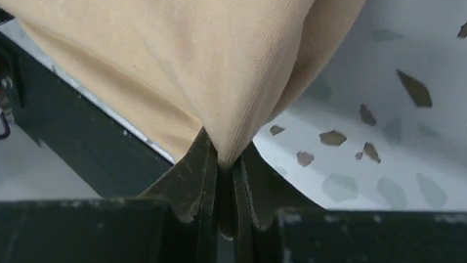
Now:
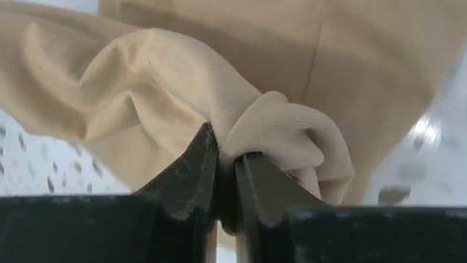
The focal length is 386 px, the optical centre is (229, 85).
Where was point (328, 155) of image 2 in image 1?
moved
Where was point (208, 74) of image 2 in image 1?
moved
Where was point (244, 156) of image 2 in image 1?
on the gripper
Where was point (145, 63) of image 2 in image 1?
moved
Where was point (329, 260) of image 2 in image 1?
on the gripper
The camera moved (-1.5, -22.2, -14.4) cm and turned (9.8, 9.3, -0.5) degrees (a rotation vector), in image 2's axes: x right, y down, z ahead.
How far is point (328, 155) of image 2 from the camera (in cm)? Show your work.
Match in image 1: it moved, so can't triangulate
Depth ≈ 13.8 cm
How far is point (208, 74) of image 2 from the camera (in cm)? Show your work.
Match in image 1: it moved, so can't triangulate
Depth ≈ 14.1 cm
